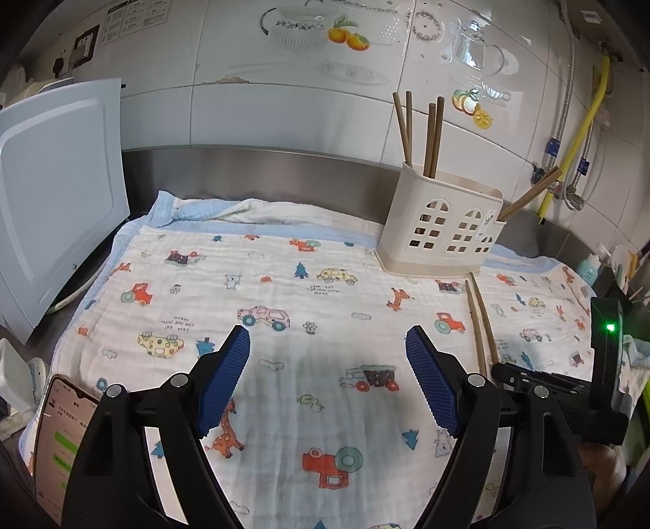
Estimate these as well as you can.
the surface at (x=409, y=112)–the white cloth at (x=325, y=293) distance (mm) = 254
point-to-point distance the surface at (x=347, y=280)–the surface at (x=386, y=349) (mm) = 104
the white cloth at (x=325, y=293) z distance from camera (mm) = 285
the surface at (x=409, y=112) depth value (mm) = 268
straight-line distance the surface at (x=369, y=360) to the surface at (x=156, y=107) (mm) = 498
